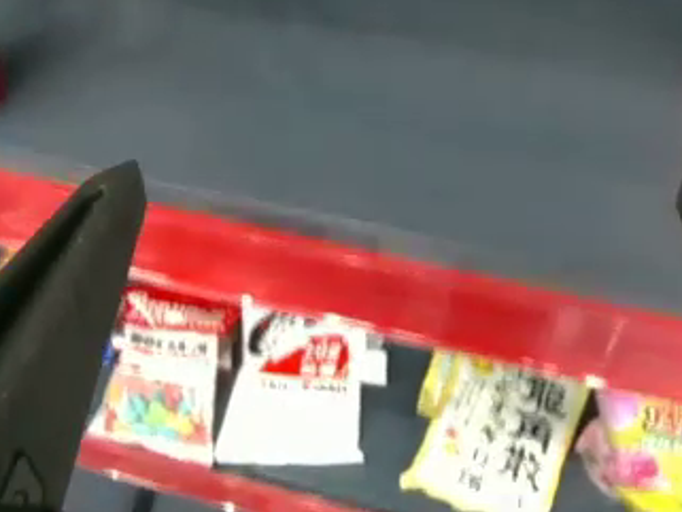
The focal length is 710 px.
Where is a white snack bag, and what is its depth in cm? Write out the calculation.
Position in the image: (294, 415)
Edges: (237, 381), (360, 405)
Apparent size = √((360 - 237)² + (405 - 381)²) = 125 px
Actual size ≈ 12.2 cm
Distance = focal length · actual size / apparent size = 710 · 12.2 / 125 = 69.3 cm
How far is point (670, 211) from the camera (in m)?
0.317
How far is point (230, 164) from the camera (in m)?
0.334
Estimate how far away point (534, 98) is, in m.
0.367
